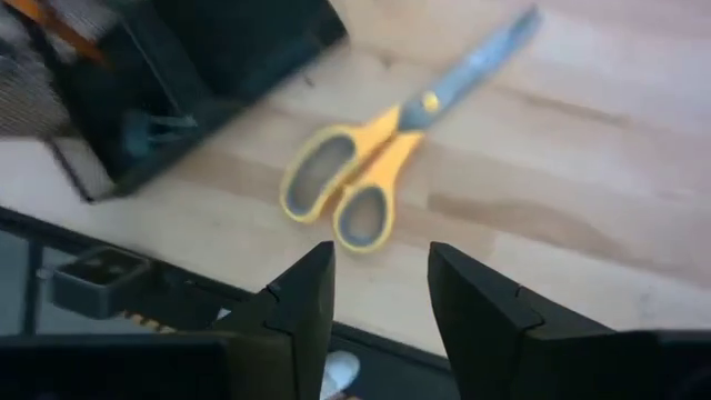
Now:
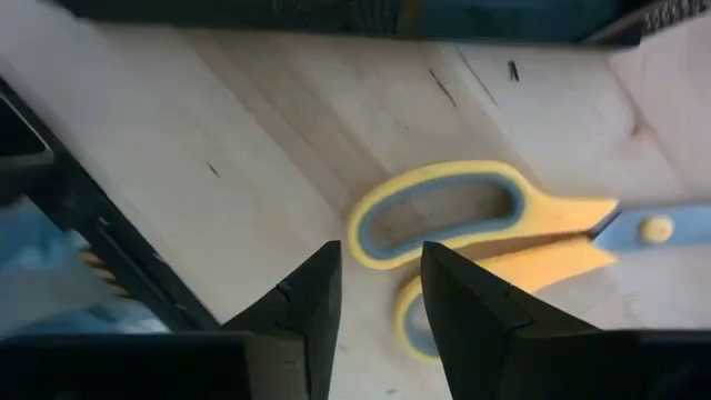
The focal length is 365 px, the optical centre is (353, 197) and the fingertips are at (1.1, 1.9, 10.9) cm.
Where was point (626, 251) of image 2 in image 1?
[425, 125]
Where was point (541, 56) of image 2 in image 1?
[318, 65]
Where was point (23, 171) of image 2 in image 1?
[130, 281]
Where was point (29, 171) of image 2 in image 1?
[133, 280]
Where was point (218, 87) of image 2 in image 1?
[198, 187]
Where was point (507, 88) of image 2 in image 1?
[312, 92]
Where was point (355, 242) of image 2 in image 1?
[291, 213]
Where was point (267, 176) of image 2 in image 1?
[239, 210]
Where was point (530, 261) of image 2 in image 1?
[378, 165]
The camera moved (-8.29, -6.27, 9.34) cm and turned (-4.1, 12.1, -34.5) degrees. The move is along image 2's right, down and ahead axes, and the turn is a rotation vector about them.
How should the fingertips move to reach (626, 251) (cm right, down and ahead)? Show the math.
Same point in image 1: (425, 125)
Lens distortion: small
Without the rotation = (425, 125) rotated by (4.1, -12.1, 34.5) degrees = (387, 132)
Shift in x = 387 - 626 = -239 px
Pixels from centre = 387 - 353 = 34 px
Depth = (focal length × move right - pixels from centre × move ahead) / shift = (365 × (-8.29) - 34 × 9.34) / (-239) = (-3025.85 - 317.56) / (-239) = -3343.41 / (-239) = 14.0 cm
Right of the camera = (x - centre x) × depth / focal length = (626 - 353) × 14.0 / 365 = 10.5 cm
Down from the camera = (y - centre y) × depth / focal length = (251 - 197) × 14.0 / 365 = 2.1 cm
Offset = (right, down, depth) - fingertips = (10.5, 2.1, 14.0) - (1.1, 1.9, 10.9) = (9.4, 0.2, 3.1) cm
Between the fingers? no
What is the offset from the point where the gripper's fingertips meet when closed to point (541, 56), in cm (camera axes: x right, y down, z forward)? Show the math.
Same point in image 1: (318, 65)
Lens distortion: small
Without the rotation = (318, 65) rotated by (4.1, -12.1, 34.5) degrees = (335, 14)
Shift in x = 335 - 541 = -206 px
Pixels from centre = 335 - 353 = -18 px
Depth = (focal length × move right - pixels from centre × move ahead) / shift = (365 × (-8.29) - (-18) × 9.34) / (-206) = (-3025.85 - (-168.12)) / (-206) = -2857.73 / (-206) = 13.9 cm
Right of the camera ≈ 7.3 cm
Down from the camera ≈ -5.5 cm
Offset = (right, down, depth) - fingertips = (7.3, -5.5, 13.9) - (1.1, 1.9, 10.9) = (6.2, -7.4, 3.0) cm
Between the fingers? no
